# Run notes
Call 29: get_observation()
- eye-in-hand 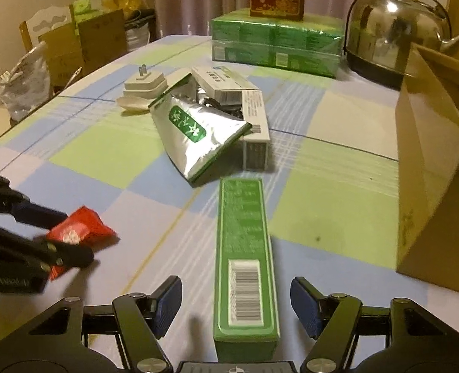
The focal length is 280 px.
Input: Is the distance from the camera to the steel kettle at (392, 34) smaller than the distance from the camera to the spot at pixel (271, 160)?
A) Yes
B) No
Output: B
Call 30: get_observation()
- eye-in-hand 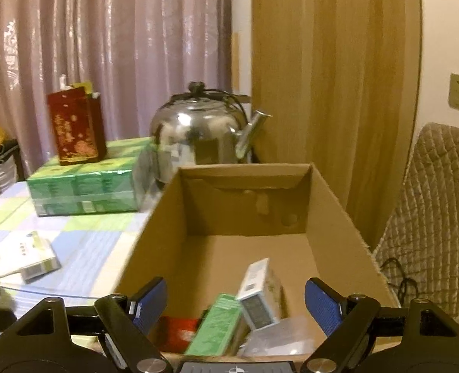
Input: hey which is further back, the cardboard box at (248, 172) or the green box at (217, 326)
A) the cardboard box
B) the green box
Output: A
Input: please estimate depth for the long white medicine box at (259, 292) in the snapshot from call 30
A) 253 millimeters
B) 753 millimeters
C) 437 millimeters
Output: A
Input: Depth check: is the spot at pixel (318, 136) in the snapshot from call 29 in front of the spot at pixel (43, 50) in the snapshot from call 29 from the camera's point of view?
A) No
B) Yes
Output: B
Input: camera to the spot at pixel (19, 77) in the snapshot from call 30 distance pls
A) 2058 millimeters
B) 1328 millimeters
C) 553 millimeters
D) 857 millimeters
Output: B
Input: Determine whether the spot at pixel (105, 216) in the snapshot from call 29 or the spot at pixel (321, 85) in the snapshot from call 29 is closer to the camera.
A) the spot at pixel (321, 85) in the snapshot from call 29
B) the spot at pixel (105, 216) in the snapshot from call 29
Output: B
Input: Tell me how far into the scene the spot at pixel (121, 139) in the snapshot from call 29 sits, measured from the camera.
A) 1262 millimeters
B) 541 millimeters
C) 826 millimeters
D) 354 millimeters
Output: D
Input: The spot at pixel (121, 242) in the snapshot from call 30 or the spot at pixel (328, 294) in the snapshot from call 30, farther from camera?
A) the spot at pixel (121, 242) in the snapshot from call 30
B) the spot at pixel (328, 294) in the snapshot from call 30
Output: A
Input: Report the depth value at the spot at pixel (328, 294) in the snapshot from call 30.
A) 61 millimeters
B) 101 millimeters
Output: B
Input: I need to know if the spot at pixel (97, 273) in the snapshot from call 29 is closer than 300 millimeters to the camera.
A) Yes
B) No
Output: A
